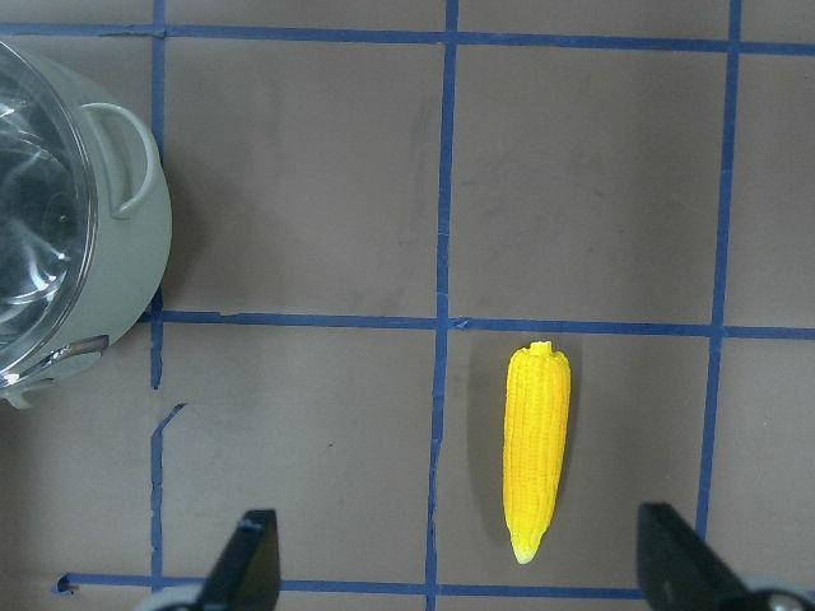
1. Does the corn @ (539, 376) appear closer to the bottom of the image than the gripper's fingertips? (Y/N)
N
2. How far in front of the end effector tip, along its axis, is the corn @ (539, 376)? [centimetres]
Approx. 30.4 cm
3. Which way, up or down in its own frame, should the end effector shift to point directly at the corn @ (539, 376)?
Down
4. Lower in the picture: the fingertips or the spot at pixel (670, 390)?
The fingertips
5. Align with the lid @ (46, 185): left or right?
Left
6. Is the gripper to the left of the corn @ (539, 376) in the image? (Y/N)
Y
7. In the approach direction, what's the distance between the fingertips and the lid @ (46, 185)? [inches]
Approx. 11.8 in
